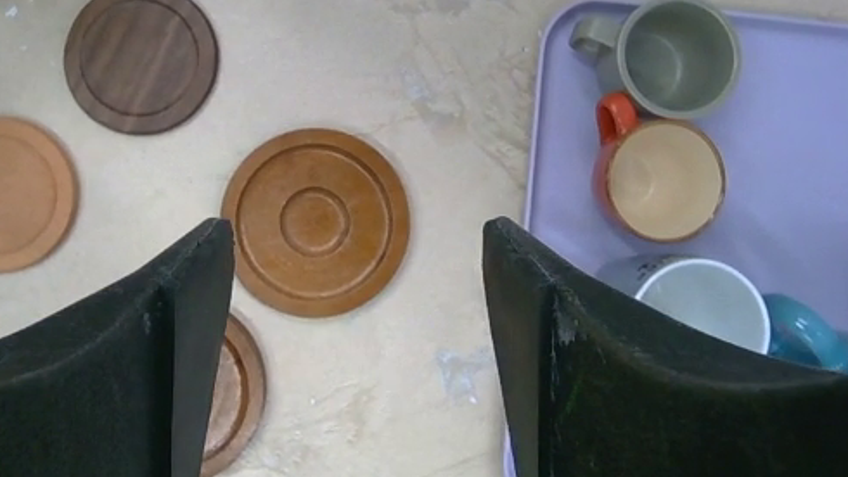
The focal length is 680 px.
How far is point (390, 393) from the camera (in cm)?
40.2
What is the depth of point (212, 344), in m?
0.127
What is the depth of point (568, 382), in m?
0.088
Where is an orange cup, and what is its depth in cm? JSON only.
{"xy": [660, 182], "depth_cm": 35.4}
